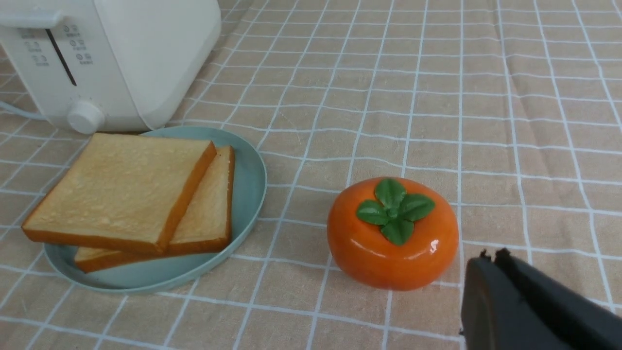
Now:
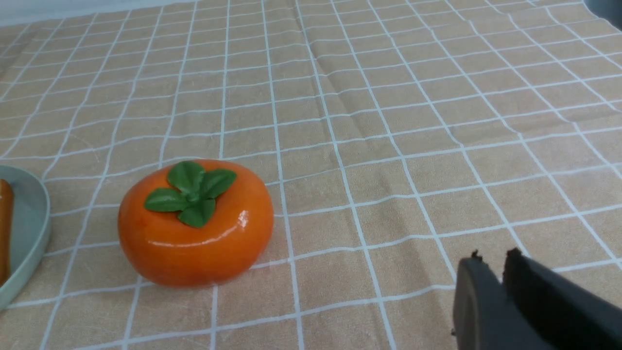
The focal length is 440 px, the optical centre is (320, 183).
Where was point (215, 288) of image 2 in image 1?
[390, 291]
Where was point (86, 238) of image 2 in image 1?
[288, 213]
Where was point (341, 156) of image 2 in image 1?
[524, 192]
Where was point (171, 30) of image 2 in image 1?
[370, 19]
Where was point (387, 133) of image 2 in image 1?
[576, 178]
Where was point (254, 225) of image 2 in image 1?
[441, 254]
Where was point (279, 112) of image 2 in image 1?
[465, 128]
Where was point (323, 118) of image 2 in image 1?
[510, 146]
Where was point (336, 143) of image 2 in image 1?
[520, 176]
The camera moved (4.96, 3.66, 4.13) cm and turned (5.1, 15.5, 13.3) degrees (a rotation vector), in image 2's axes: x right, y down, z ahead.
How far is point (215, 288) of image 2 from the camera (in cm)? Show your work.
Same point in image 1: (390, 291)
Lens distortion: small
With the camera's turn undone = (390, 291) rotated by (-5.1, -15.5, -13.3) degrees = (299, 326)
Shift in x = 299 − 215 = 84 px
Pixels from centre = 299 − 320 = -21 px
Depth = (focal length × move right − pixels from centre × move ahead) / shift = (440 × 4.96 − (-21) × 4.13) / 84 = (2182.4 − (-86.73)) / 84 = 2269.13 / 84 = 27.0 cm
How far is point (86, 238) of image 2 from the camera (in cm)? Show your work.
Same point in image 1: (288, 213)
Lens distortion: small
With the camera's turn undone = (288, 213) rotated by (-5.1, -15.5, -13.3) degrees = (176, 277)
Shift in x = 176 − 86 = 90 px
Pixels from centre = 176 − 320 = -144 px
Depth = (focal length × move right − pixels from centre × move ahead) / shift = (440 × 4.96 − (-144) × 4.13) / 90 = (2182.4 − (-594.72)) / 90 = 2777.12 / 90 = 30.9 cm
